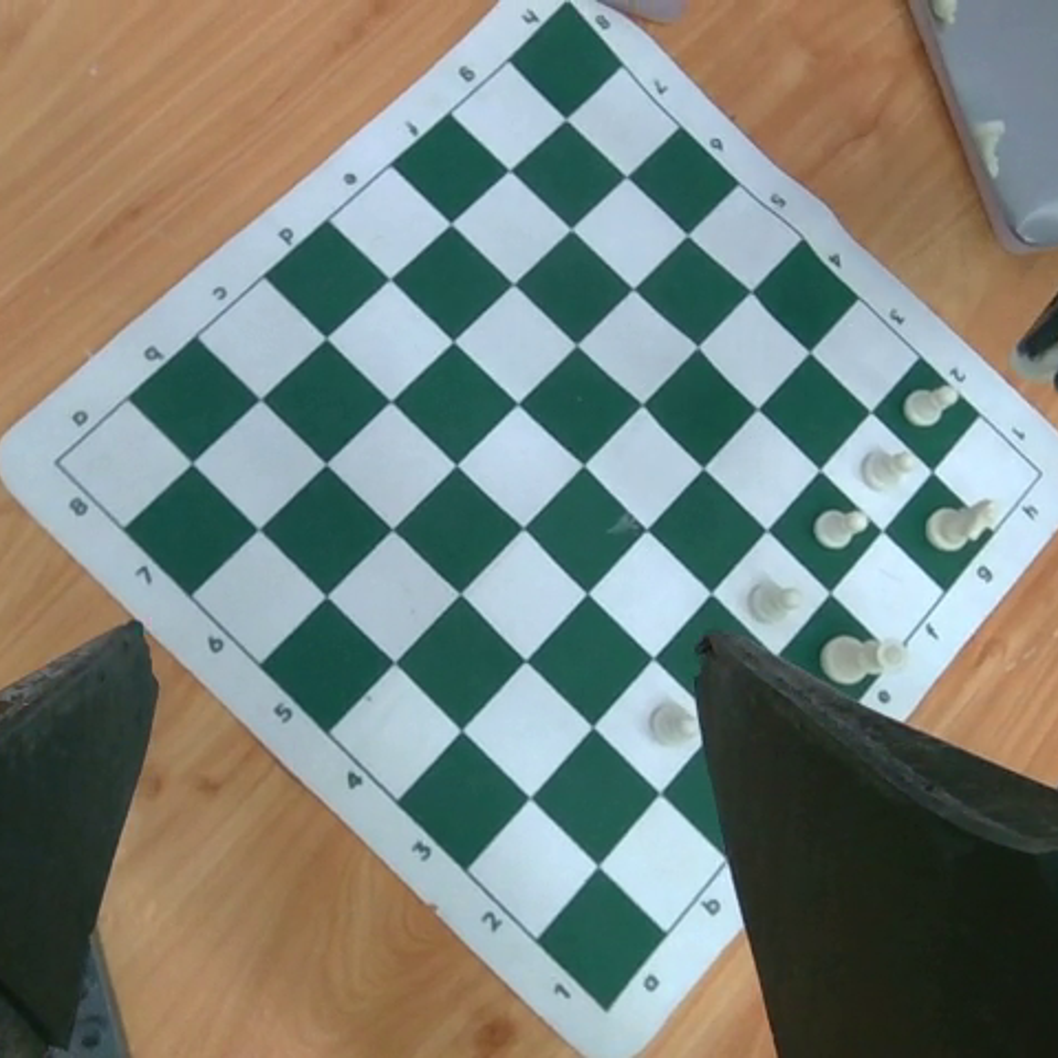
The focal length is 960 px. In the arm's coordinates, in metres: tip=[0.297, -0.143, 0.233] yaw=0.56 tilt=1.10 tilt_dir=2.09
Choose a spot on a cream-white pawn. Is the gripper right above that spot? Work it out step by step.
Cream-white pawn: at (957, 523)
Spot straight below the gripper: (380, 704)
Gap right in the image: about 0.239 m
Gap up in the image: about 0.076 m
Image right, in the arm's axes = (cos(yaw), sin(yaw)) = (cos(0.56), sin(0.56)) = (0.847, 0.531)
Image up, in the arm's axes = (-sin(yaw), cos(yaw)) = (-0.531, 0.847)
Move = gap right * image right + gap up * image up = 0.239 * (0.847, 0.531) + 0.076 * (-0.531, 0.847) = (0.162, 0.191) m
Target = tip + move = (0.297, -0.143) + (0.162, 0.191) = (0.459, 0.048) m
Distance to move = sqrt(0.162^2 + 0.191^2) = 0.250 m
Lined up (within 0.02 m)? 0.250 >= 0.02, so no
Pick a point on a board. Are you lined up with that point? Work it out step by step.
Board: at (439, 463)
Spot straight below the gripper: (380, 704)
Gap right in the image: about 0.022 m
Gap up in the image: about 0.095 m
Image right, in the arm's axes = (cos(yaw), sin(yaw)) = (cos(0.56), sin(0.56)) = (0.847, 0.531)
Image up, in the arm's axes = (-sin(yaw), cos(yaw)) = (-0.531, 0.847)
Move = gap right * image right + gap up * image up = 0.022 * (0.847, 0.531) + 0.095 * (-0.531, 0.847) = (-0.032, 0.092) m
Target = tip + move = (0.297, -0.143) + (-0.032, 0.092) = (0.265, -0.051) m
Distance to move = sqrt((-0.032)^2 + 0.092^2) = 0.097 m
Lined up (within 0.02 m)? 0.097 >= 0.02, so no
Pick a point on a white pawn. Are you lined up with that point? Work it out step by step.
White pawn: at (854, 660)
Spot straight below the gripper: (380, 704)
Gap right in the image: about 0.192 m
Gap up in the image: about 0.019 m
Image right, in the arm's axes = (cos(yaw), sin(yaw)) = (cos(0.56), sin(0.56)) = (0.847, 0.531)
Image up, in the arm's axes = (-sin(yaw), cos(yaw)) = (-0.531, 0.847)
Move = gap right * image right + gap up * image up = 0.192 * (0.847, 0.531) + 0.019 * (-0.531, 0.847) = (0.153, 0.118) m
Target = tip + move = (0.297, -0.143) + (0.153, 0.118) = (0.450, -0.025) m
Distance to move = sqrt(0.153^2 + 0.118^2) = 0.193 m
Lined up (within 0.02 m)? 0.193 >= 0.02, so no
